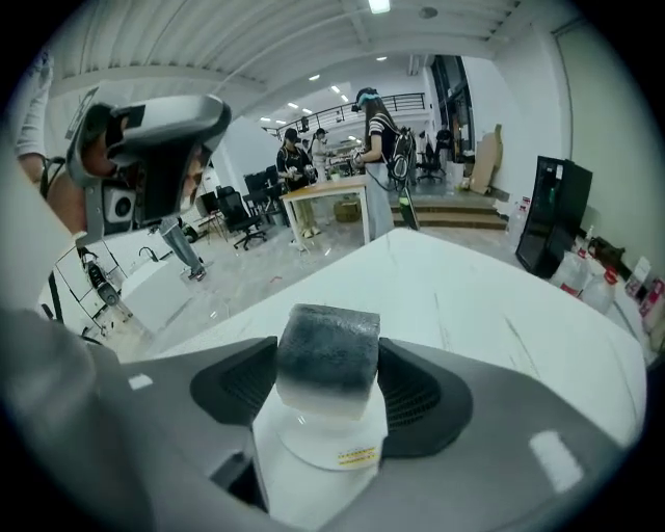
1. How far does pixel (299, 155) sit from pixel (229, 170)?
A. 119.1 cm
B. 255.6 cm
B. 255.6 cm
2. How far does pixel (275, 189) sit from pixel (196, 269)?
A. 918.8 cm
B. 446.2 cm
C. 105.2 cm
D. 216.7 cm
D. 216.7 cm
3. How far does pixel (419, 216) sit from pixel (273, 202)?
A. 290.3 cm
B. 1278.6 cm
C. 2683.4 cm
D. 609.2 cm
A. 290.3 cm
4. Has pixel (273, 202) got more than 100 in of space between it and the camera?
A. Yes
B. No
A. Yes
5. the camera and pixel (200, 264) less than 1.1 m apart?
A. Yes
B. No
B. No
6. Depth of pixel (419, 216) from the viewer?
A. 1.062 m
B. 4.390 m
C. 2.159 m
C. 2.159 m
